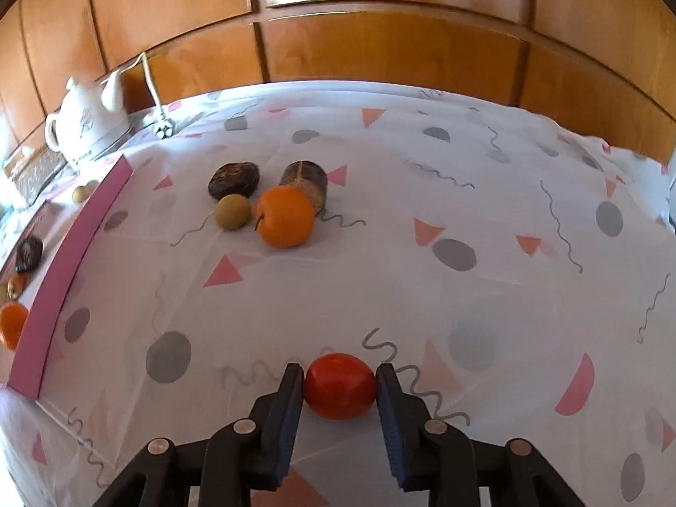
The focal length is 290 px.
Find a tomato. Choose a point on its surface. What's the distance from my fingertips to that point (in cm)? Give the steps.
Where the fingertips would meet: at (341, 374), depth ≈ 12.9 cm
Tomato: at (341, 392), depth ≈ 10.7 cm
Ahead = object depth - fingertip depth = 10.7 - 12.9 = -2.2 cm
Right of the fingertips ≈ 0.0 cm
Down from the fingertips ≈ 0.1 cm
Total distance = sqrt(ahead^2 + right^2 + down^2) = sqrt((-2.2)^2 + 0.0^2 + 0.1^2) = 2.2 cm
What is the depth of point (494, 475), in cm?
6.1
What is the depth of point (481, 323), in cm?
14.7
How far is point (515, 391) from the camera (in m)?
0.121
